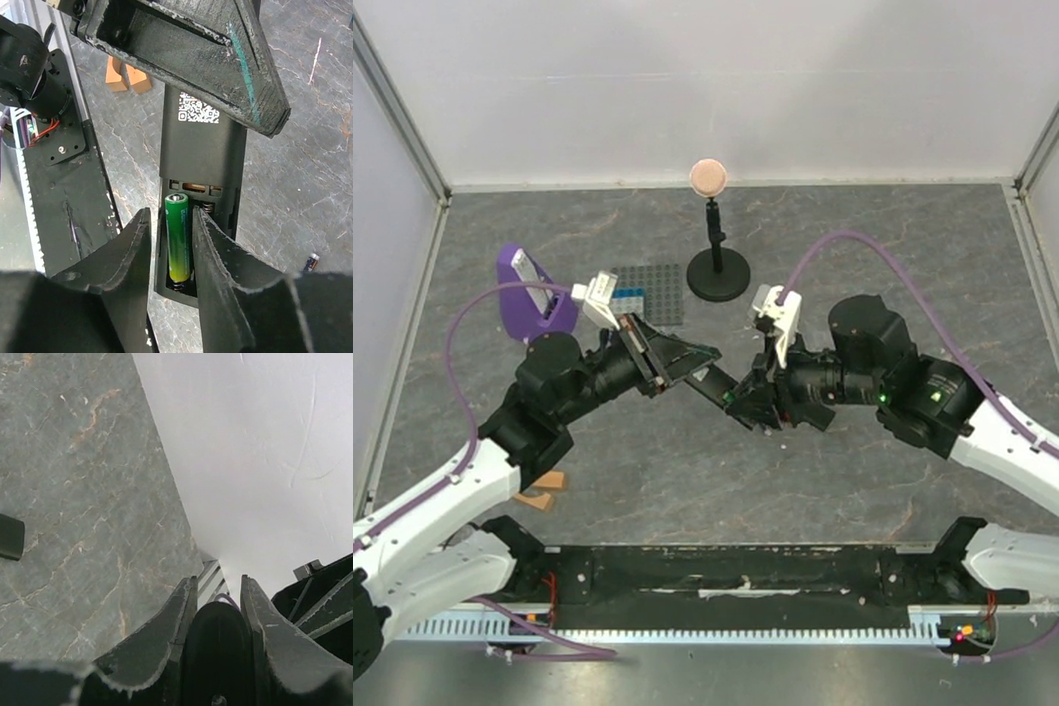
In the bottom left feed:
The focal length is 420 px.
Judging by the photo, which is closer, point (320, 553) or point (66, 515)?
point (66, 515)

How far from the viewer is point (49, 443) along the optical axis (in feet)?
1.590

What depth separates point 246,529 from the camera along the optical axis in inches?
31.53

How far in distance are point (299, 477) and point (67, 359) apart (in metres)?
0.419

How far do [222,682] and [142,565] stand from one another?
526 mm

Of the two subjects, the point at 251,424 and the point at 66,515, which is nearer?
the point at 66,515

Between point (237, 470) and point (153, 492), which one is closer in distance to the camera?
point (153, 492)

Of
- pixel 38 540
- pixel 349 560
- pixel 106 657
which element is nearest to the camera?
pixel 106 657

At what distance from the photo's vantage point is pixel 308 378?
0.675 meters

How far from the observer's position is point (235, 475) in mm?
774

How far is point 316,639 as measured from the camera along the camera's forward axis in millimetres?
187

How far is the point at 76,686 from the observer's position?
0.120 feet

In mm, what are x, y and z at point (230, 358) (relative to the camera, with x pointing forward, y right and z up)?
(712, 93, 293)

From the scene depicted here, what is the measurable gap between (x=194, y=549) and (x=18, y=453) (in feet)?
1.292

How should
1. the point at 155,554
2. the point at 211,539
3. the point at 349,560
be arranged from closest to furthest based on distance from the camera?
the point at 349,560, the point at 155,554, the point at 211,539

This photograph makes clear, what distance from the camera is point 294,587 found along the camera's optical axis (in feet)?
0.758

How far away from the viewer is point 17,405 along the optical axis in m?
0.453

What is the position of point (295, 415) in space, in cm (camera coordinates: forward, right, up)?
(70.2, 20.4, 19.6)

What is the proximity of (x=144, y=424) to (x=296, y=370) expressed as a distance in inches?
10.50

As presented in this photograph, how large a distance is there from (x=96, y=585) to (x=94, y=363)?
1.048 feet

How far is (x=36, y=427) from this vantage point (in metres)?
0.474

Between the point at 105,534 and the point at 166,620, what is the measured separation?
443 mm

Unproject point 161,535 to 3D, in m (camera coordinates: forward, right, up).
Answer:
(0.668, -0.022, -0.009)
